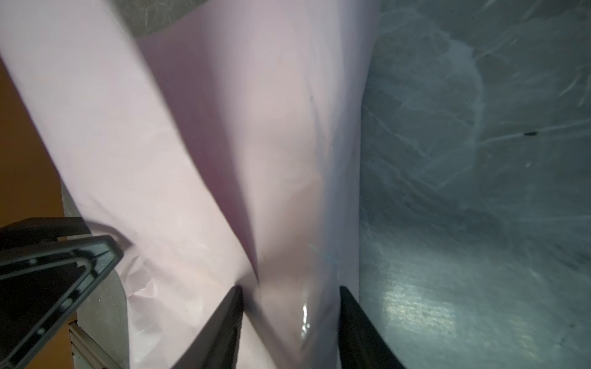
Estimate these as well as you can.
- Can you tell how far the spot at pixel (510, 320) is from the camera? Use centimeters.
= 10.5
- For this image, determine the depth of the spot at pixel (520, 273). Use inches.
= 4.0
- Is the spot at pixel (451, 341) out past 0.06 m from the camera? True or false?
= true
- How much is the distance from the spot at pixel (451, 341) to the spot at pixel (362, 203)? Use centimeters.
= 8.7
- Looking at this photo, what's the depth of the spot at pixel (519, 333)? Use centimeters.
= 10.4
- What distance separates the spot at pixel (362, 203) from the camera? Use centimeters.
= 13.8
